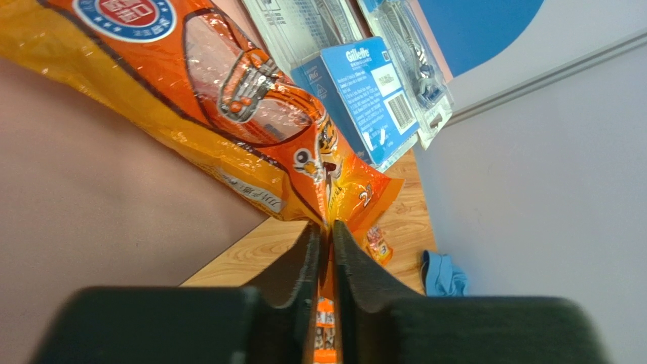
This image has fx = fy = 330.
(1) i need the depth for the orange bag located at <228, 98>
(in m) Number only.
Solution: 0.119
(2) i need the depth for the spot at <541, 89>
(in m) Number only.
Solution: 0.899
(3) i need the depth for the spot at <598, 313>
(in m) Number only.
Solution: 0.812
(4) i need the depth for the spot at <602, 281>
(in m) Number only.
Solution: 0.805
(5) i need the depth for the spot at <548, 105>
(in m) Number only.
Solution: 0.888
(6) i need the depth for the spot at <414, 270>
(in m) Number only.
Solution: 0.930
